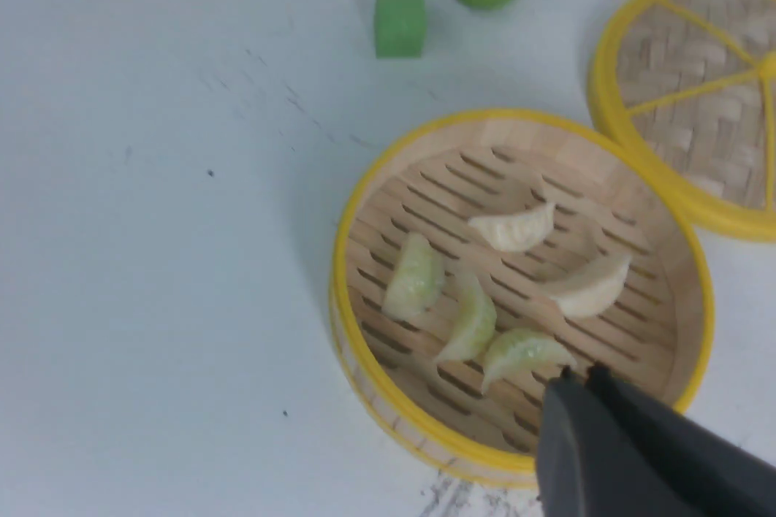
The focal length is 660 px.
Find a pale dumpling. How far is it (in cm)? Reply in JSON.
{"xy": [517, 231], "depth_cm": 41.5}
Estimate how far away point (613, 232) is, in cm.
43.3
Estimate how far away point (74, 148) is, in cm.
48.8
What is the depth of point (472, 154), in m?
0.451
